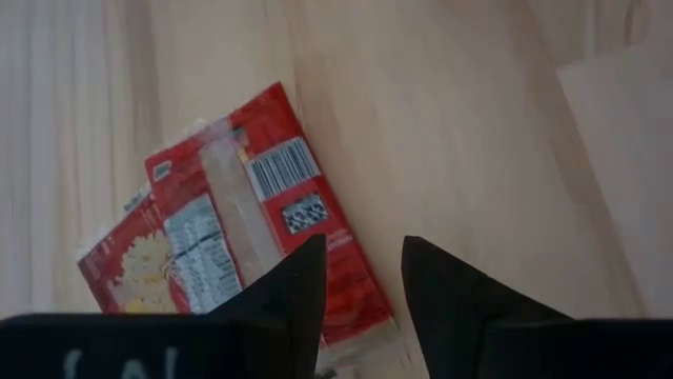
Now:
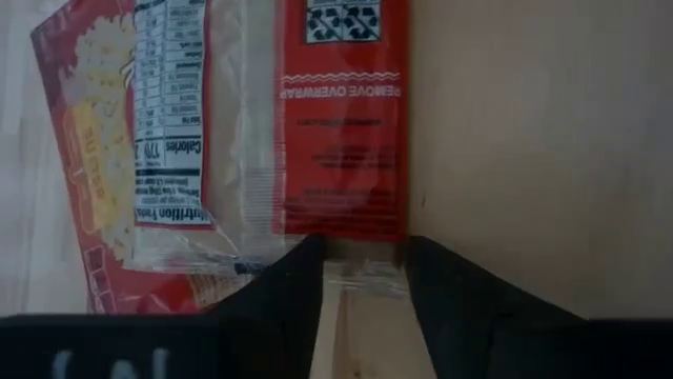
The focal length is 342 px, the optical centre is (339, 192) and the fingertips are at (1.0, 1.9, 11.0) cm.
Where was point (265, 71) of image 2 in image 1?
[273, 256]
